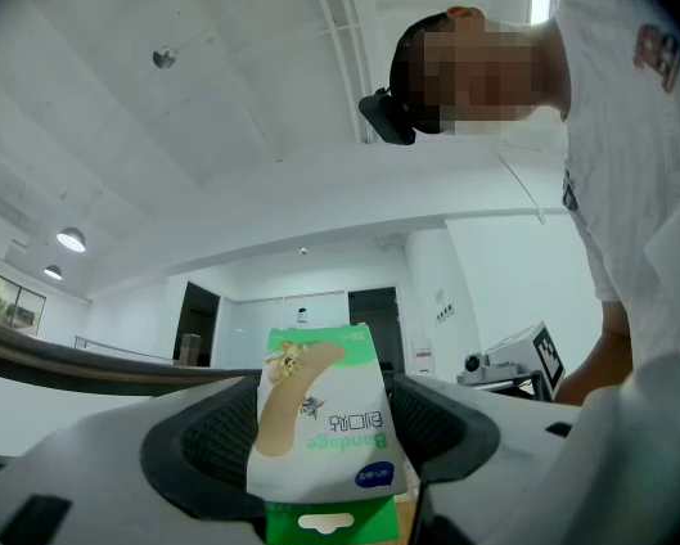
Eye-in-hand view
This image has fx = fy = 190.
<question>What depth does the camera see the point at column 189, row 190 at?</question>
<answer>301 centimeters.</answer>
<question>which one is more distant the point at column 334, row 158 or the point at column 241, row 265</question>
<answer>The point at column 241, row 265.</answer>
<question>What's the depth to the point at column 399, row 271?</question>
<answer>396 centimeters.</answer>
<question>Looking at this photo, what's the depth of the point at column 242, row 235?</question>
<answer>220 centimeters.</answer>
<question>how much behind the point at column 449, row 300 is the point at column 261, row 152</question>
<answer>70 centimeters.</answer>
<question>Please give distance of the point at column 399, row 271 from the point at column 261, row 152.</question>
<answer>332 centimeters.</answer>
